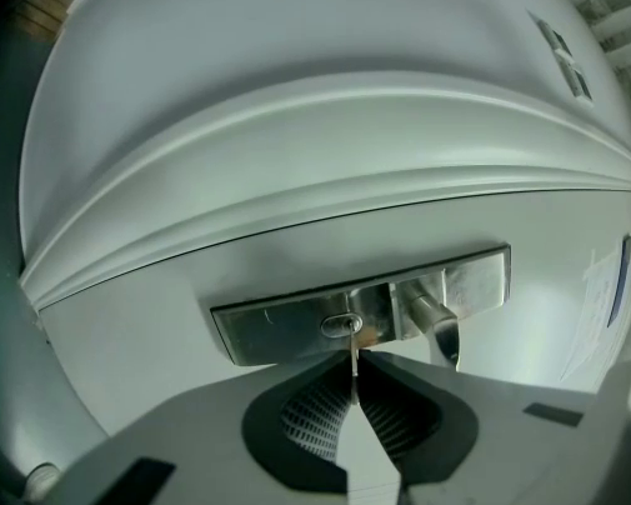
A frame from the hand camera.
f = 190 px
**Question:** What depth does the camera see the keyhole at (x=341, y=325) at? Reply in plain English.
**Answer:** The keyhole at (x=341, y=325) is at a depth of 16.4 centimetres.

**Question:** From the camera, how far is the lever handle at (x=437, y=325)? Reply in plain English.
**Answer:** The lever handle at (x=437, y=325) sits 10.9 centimetres from the camera.

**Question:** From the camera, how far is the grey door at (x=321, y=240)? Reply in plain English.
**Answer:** The grey door at (x=321, y=240) is at a depth of 16.5 centimetres.

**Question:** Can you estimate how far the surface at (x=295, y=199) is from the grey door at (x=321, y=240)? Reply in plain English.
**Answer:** The estimated distance from the surface at (x=295, y=199) to the grey door at (x=321, y=240) is 4.2 centimetres.

